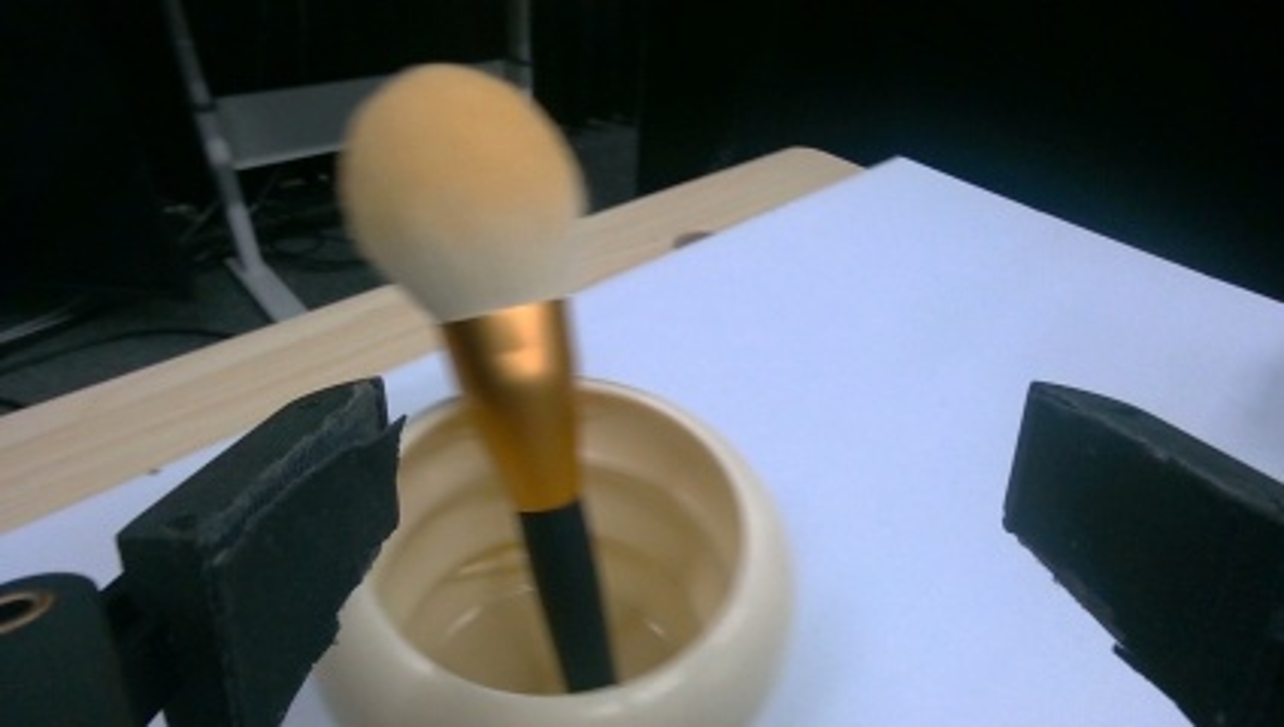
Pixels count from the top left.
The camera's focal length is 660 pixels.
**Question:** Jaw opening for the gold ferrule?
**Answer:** 2 cm.

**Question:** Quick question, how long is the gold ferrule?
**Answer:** 5 cm.

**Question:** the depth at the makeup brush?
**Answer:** 13 cm.

